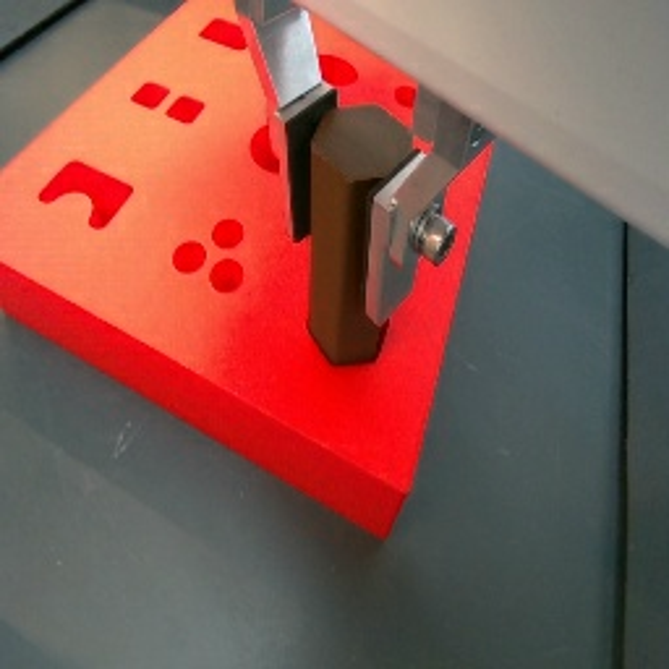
the depth at the peg at [348, 262]? 5.4 inches
the depth at the spot at pixel [610, 646]? 6.5 inches
the depth at the spot at pixel [108, 249]? 7.1 inches
the depth at the spot at pixel [560, 325]? 9.4 inches
the depth at the spot at pixel [155, 45]? 10.1 inches
the depth at the spot at pixel [56, 529]? 6.9 inches
